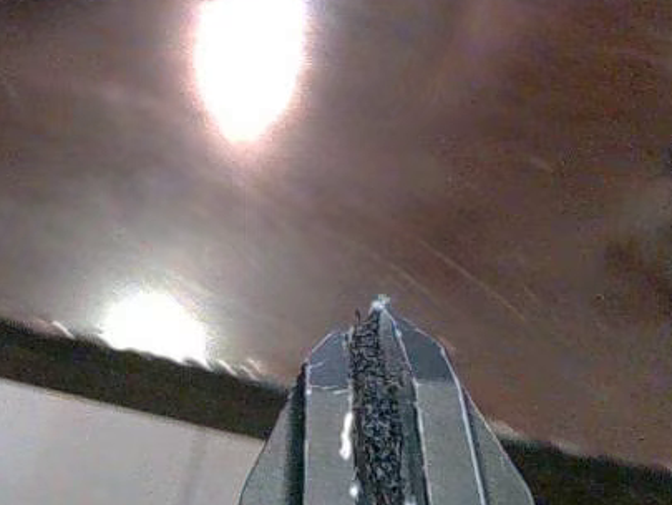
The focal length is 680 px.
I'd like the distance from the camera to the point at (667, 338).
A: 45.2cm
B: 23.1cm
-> B
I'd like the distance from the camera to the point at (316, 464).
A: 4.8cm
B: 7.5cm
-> B
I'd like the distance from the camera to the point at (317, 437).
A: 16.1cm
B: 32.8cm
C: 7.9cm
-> C
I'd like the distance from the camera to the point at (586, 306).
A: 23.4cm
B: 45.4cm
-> A
